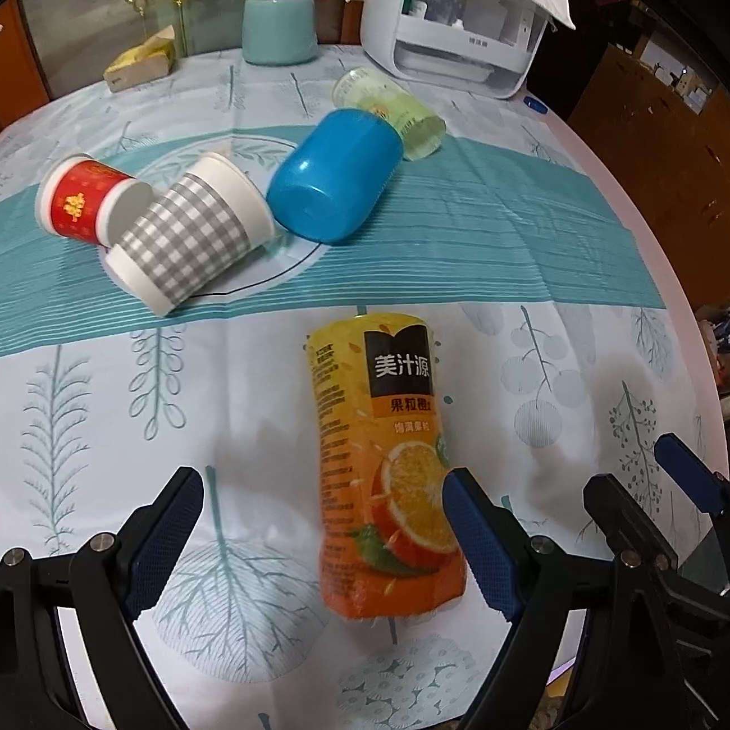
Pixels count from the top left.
If the orange juice bottle at (391,559) and the grey checked paper cup at (213,216) were lined up directly in front of the lens without changing how far each is from it, which would stay fully visible, the orange juice bottle at (391,559) or the grey checked paper cup at (213,216)?
the orange juice bottle
Were both items moved onto the same ray from the camera without changing their distances, which would be the occluder, the grey checked paper cup at (213,216) or the orange juice bottle at (391,559)?
the orange juice bottle
Which edge of the image, left or right, should be trimmed inward to remove the blue cup at (328,186) while keeping the red cup at (88,201)?
right
Which direction, left or right, is a sideways-moving arm going if it passes over the blue cup at (328,186) before the grey checked paper cup at (213,216)?
left
In the camera's image, would moving the orange juice bottle at (391,559) straight to the left head it toward the red cup at (88,201)?
yes
A puck slides from the grey checked paper cup at (213,216) horizontally toward the right border of the image. Will it go over the image's central vertical line?
yes
